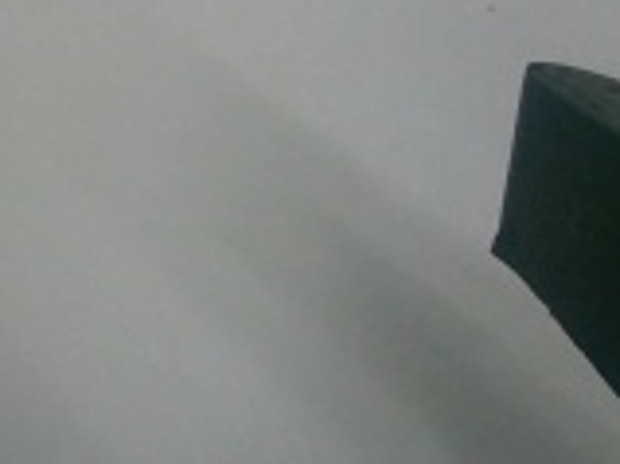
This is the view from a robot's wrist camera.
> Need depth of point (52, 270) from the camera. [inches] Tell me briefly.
Measured from the camera, point (52, 270) is 6.2 in away.
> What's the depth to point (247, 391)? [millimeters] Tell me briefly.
The distance between the lens and point (247, 391) is 144 mm.
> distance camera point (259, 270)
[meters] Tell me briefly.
Point (259, 270) sits 0.152 m from the camera.
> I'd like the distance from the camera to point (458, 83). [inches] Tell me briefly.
Point (458, 83) appears at a camera distance of 6.3 in.
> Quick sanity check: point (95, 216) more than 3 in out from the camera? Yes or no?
yes
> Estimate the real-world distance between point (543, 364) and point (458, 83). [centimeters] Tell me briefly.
The real-world distance between point (543, 364) and point (458, 83) is approximately 5.3 cm.
